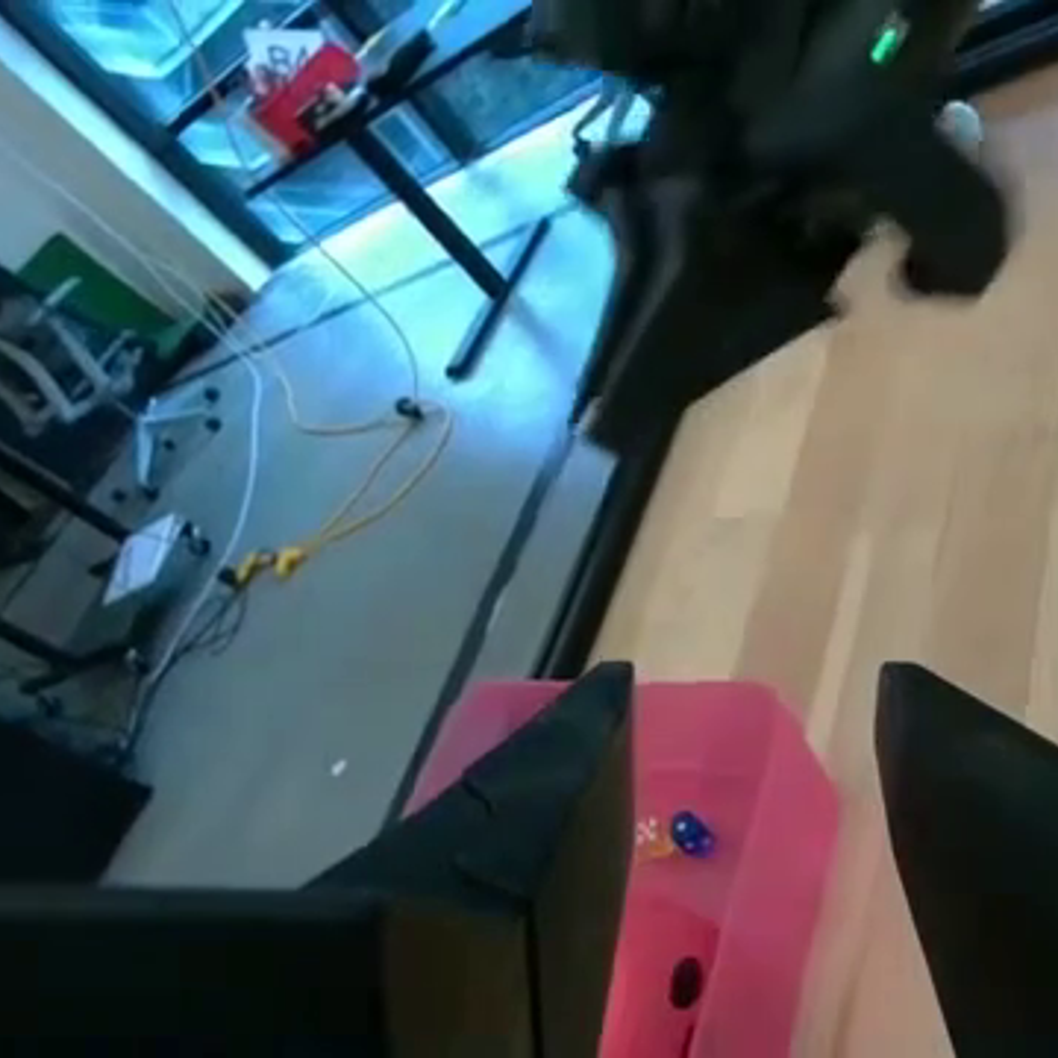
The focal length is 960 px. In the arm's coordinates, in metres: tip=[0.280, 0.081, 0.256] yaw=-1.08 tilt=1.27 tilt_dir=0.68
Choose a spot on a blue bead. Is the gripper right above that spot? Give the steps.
Blue bead: at (686, 833)
Spot straight below the gripper: below the picture
Gap right in the picture ≈ -0.138 m
Gap up in the picture ≈ 0.159 m
Picture right, in the arm's axes = (cos(yaw), sin(yaw)) = (cos(-1.08), sin(-1.08)) = (0.471, -0.882)
Picture up, in the arm's axes = (-sin(yaw), cos(yaw)) = (0.882, 0.471)
Move = gap right × picture right + gap up × picture up = -0.138 × (0.471, -0.882) + 0.159 × (0.882, 0.471) = (0.075, 0.197) m
New position = tip + move = (0.280, 0.081) + (0.075, 0.197) = (0.355, 0.278) m
Distance to move = √(0.075² + 0.197²) = 0.211 m
Lined up (within 0.02 m)? 0.211 ≥ 0.02, so no
